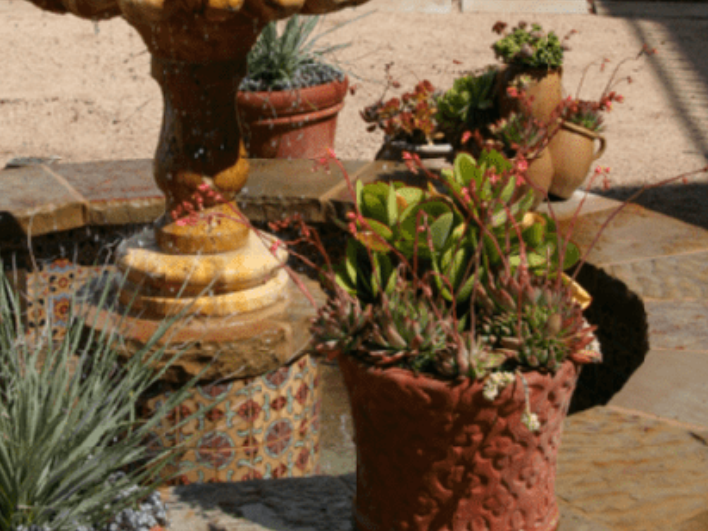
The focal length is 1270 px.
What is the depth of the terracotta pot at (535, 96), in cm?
384.8
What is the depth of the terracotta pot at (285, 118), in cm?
455.1
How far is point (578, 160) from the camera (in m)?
3.734
